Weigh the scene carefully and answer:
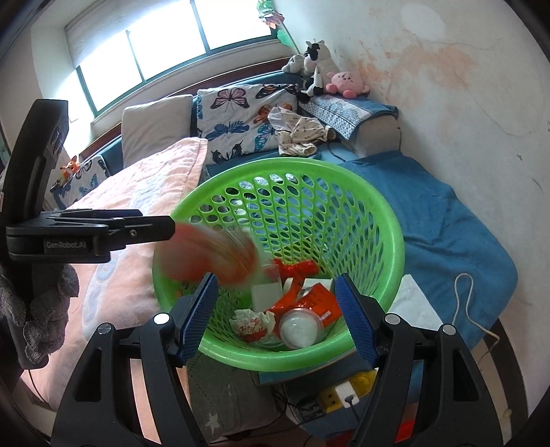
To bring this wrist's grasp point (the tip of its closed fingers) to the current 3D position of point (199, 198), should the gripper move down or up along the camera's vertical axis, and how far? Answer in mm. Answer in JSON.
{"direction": "up", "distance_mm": 68}

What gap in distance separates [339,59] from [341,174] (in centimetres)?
110.2

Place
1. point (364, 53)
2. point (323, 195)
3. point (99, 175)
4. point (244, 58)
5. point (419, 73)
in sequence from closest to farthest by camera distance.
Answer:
point (323, 195), point (419, 73), point (364, 53), point (99, 175), point (244, 58)

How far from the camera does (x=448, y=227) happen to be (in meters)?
0.47

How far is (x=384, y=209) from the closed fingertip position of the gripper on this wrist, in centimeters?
15.1

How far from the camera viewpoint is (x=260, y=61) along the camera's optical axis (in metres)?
1.51

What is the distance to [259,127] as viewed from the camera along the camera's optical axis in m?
1.03

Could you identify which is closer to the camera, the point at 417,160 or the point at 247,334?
the point at 247,334

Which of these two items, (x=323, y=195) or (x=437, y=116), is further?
(x=437, y=116)

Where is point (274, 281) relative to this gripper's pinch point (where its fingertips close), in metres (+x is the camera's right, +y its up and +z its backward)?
(-0.004, -0.067, -0.229)

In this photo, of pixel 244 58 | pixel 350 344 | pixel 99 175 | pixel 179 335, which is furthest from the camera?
pixel 244 58

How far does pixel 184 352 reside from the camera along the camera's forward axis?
2.43 inches

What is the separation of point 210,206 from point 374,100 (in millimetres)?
959

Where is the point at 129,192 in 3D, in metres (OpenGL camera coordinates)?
(-0.340, 0.068, -0.404)

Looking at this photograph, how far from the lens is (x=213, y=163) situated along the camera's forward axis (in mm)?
1067

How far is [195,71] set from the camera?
143.0 centimetres

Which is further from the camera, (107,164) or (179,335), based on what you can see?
(107,164)

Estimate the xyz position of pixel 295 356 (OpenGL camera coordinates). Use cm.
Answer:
(1.4, -9.6, -12.8)

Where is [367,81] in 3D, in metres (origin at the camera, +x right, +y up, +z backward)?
(0.447, 0.683, -0.797)

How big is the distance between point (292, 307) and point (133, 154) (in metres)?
1.28

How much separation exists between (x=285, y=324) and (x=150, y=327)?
25.5 centimetres

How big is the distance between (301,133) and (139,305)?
3.118ft

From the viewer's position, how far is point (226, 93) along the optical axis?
1.01 m

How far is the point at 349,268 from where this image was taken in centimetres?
31.2

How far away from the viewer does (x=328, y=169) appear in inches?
10.83

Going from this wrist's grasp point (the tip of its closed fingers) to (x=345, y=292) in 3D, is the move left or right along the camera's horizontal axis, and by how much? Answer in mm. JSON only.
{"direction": "right", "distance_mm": 35}

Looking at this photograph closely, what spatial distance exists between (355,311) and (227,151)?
1088 mm
